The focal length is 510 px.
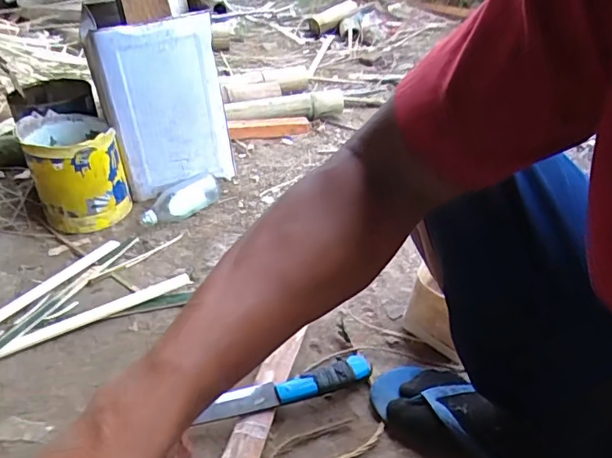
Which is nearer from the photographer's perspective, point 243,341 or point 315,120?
point 243,341

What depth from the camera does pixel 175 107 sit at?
39.95 inches

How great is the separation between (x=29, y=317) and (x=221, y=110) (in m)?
0.567

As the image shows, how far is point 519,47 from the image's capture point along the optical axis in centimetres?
26.1

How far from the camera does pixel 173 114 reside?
1.024m

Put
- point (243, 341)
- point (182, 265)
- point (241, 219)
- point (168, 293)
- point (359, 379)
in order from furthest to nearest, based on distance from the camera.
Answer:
point (241, 219)
point (182, 265)
point (168, 293)
point (359, 379)
point (243, 341)

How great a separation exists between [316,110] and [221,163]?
1.414 feet

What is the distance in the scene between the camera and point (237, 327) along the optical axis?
27.9cm

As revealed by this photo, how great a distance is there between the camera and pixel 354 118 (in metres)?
1.570

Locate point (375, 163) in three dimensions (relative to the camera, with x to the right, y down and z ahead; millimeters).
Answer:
(43, -41, 320)

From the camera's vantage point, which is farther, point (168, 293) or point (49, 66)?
point (49, 66)

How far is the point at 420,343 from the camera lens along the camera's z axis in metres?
0.767

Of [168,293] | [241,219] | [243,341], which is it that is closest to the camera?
[243,341]

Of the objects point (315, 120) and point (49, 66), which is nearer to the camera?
point (315, 120)

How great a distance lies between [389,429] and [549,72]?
0.513m

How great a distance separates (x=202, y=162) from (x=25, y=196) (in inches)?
15.17

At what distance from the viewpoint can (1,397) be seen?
68.7 cm

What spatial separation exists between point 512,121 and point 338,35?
7.709 ft

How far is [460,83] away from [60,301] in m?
0.751

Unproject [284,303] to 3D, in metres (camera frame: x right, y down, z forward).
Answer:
(-0.012, 0.042, 0.295)

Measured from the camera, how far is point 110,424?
238 millimetres

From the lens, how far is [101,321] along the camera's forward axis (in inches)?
30.84

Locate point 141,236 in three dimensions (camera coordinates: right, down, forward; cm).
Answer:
(-31.6, 1.5, 98.5)
